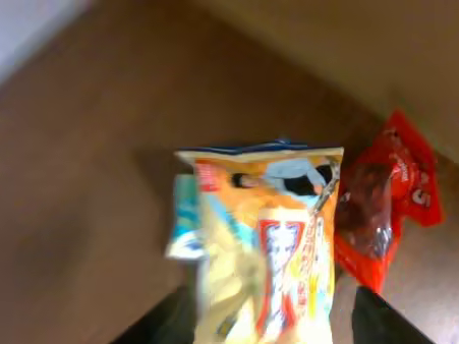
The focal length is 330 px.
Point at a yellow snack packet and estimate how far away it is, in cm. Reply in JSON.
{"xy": [265, 253], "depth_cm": 22.8}
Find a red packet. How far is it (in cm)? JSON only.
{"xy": [387, 204], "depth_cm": 28.0}
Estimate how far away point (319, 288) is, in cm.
23.2
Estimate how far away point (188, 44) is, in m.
0.37
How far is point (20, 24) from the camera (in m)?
0.34
